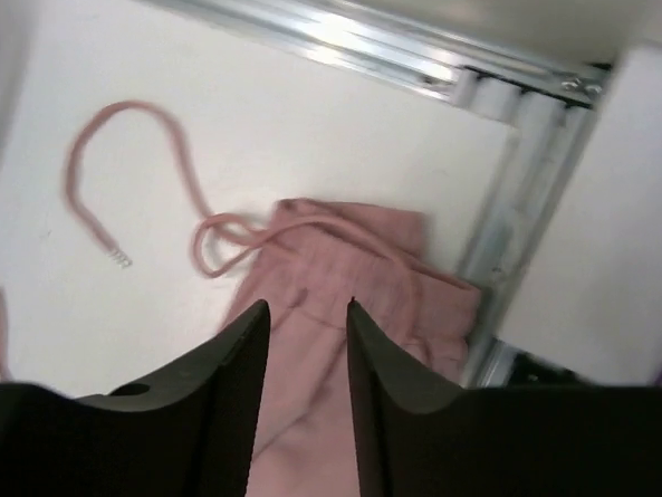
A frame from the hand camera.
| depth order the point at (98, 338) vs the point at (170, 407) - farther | the point at (98, 338) |
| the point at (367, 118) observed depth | 29.3 cm |
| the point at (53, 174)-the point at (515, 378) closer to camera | the point at (515, 378) |
